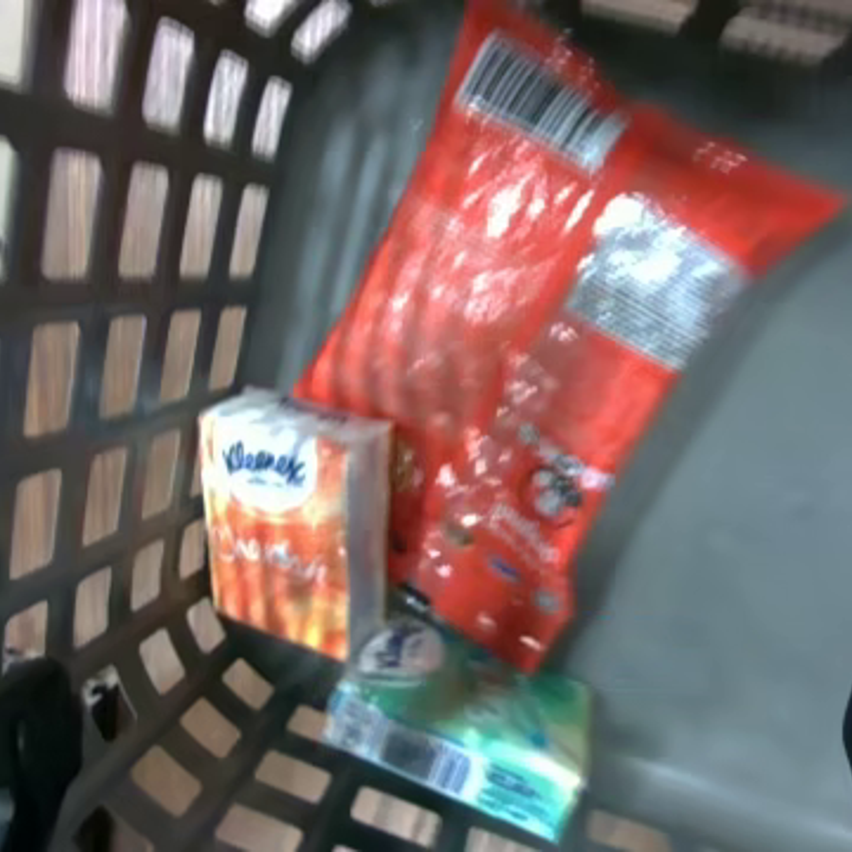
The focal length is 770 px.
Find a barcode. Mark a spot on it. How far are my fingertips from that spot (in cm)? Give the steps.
Where the fingertips would meet: at (457, 699), depth ≈ 9.5 cm
Barcode: at (507, 91), depth ≈ 19.4 cm
Forward = object depth − fingertip depth = 19.4 − 9.5 = 9.9 cm
Right of the fingertips ≈ 1.2 cm
Down from the fingertips ≈ -11.9 cm
Distance = √(forward² + right² + down²) = √(9.9² + 1.2² + (-11.9)²) = 15.5 cm
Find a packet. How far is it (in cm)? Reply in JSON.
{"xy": [292, 457], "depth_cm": 20.9}
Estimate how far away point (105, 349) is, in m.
0.18
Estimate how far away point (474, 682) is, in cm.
22.8
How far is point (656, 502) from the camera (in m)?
0.24
